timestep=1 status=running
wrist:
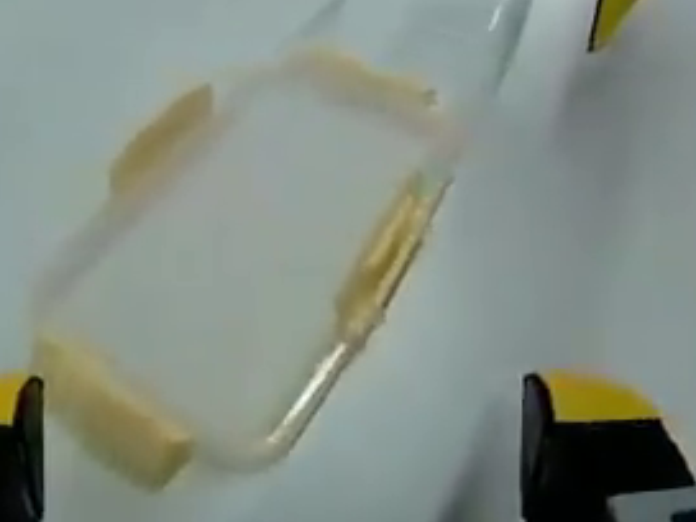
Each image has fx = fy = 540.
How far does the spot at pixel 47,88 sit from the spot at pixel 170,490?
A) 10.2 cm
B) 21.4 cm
B

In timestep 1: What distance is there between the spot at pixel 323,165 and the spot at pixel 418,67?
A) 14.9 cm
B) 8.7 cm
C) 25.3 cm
B

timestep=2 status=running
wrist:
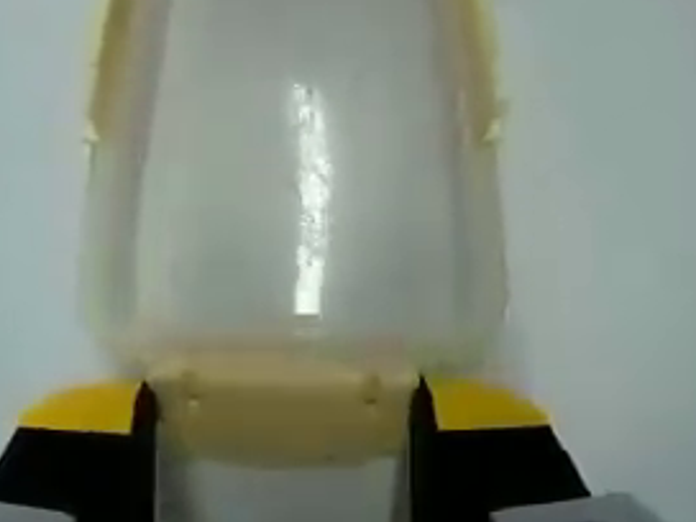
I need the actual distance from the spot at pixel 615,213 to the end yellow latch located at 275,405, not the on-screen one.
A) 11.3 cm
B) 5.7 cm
A

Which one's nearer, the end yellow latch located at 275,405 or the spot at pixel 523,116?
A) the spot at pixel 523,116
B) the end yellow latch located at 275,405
B

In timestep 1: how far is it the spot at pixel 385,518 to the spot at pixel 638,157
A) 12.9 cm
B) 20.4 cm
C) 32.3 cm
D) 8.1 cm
B

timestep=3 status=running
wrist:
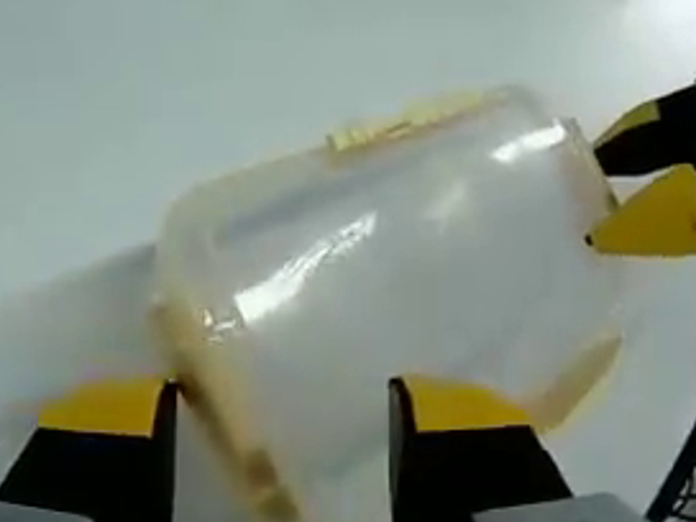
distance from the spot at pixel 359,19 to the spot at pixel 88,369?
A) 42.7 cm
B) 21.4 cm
B

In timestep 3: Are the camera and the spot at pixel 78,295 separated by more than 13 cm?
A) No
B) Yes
B

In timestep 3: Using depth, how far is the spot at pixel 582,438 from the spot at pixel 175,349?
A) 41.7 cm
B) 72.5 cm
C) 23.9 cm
C

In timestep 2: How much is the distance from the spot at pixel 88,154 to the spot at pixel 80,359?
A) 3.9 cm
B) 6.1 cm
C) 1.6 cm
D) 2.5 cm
B

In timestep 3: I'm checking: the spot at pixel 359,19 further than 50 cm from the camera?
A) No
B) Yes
A

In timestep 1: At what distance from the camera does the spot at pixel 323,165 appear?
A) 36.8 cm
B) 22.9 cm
B

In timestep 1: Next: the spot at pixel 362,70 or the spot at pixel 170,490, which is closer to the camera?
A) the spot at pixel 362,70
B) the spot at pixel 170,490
B

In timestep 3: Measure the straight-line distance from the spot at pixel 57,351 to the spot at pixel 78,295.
2.2 cm

